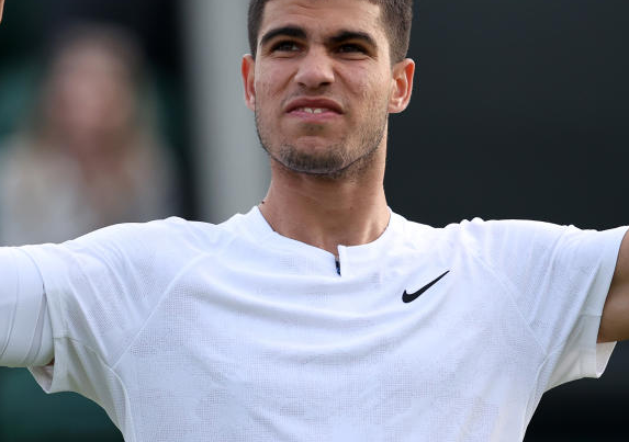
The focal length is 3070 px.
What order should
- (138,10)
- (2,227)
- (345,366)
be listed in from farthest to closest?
(138,10) → (2,227) → (345,366)

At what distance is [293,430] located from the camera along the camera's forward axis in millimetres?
5415

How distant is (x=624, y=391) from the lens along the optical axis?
1440 centimetres

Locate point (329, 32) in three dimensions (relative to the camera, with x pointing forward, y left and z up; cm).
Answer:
(586, -3, 36)

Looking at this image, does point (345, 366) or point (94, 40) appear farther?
point (94, 40)

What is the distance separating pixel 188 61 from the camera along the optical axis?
15.5 m

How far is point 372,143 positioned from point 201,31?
961 centimetres

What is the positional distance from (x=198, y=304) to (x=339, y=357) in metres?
0.30

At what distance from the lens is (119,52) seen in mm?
14314

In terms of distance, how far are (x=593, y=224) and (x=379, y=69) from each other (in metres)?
10.0

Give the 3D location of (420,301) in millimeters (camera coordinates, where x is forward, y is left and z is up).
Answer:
(5769, -200, -151)

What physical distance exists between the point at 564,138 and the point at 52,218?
414 cm

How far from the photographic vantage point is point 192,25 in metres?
15.6

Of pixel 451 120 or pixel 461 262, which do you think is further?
pixel 451 120

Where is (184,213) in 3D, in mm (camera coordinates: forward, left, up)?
(14002, 590, 35)

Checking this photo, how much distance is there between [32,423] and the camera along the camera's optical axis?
37.7 feet

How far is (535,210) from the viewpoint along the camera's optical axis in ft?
52.6

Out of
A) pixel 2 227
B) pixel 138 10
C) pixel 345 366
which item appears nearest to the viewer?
pixel 345 366

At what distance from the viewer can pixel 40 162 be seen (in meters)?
13.2

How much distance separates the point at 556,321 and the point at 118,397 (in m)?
0.84

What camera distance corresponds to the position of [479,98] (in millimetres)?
16387

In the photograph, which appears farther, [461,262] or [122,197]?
[122,197]

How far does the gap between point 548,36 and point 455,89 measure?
654mm
